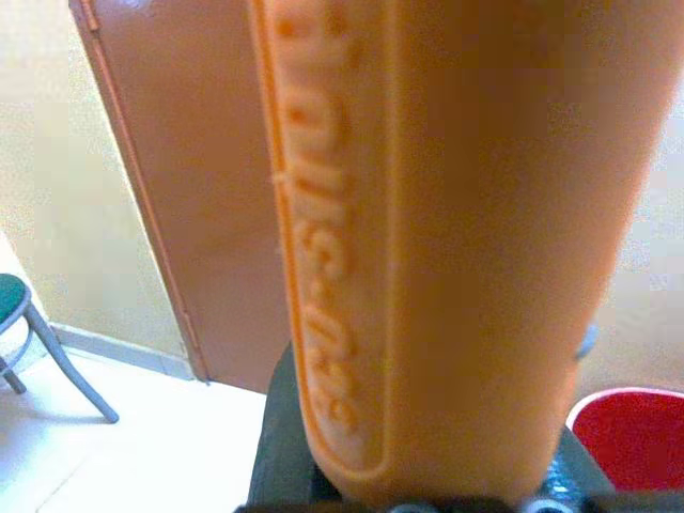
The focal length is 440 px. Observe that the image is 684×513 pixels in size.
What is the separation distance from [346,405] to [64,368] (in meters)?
1.093

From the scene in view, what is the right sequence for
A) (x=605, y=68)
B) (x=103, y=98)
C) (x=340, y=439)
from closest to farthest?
(x=605, y=68) < (x=340, y=439) < (x=103, y=98)

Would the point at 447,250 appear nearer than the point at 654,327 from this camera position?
Yes

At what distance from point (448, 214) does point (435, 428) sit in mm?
28

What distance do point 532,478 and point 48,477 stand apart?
1.219 m

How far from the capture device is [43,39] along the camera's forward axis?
0.817 metres

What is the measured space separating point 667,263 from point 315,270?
0.677 metres

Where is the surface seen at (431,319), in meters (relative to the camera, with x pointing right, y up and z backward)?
(0.009, -0.007, -0.049)

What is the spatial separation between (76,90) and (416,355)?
102.7cm

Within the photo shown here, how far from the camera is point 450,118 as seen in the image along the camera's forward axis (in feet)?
0.131

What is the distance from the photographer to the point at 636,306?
0.618m

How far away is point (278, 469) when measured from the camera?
0.064 metres

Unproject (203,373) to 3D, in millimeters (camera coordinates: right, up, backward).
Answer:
(-382, -304, -1123)

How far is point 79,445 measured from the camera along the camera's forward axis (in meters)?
1.010

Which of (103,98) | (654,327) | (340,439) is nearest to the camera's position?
(340,439)

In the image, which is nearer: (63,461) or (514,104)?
(514,104)

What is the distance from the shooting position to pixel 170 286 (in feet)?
3.309

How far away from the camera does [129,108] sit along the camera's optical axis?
2.723 feet

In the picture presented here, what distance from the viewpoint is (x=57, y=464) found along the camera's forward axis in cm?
97.1

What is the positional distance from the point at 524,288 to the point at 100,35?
972 millimetres

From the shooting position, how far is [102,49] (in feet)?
2.604

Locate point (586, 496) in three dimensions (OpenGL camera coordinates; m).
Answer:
(0.032, -0.032, -0.058)

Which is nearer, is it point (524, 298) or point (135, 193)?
point (524, 298)
